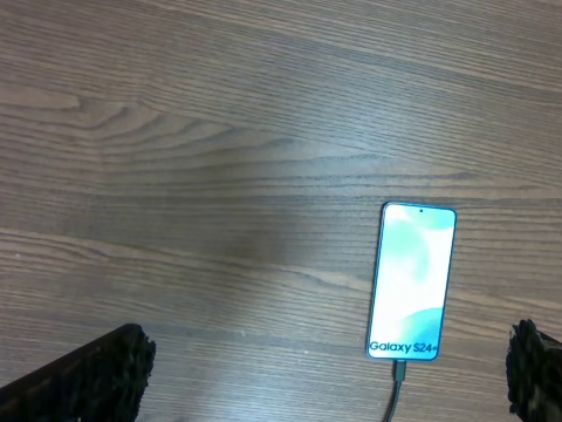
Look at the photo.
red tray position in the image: no red tray visible
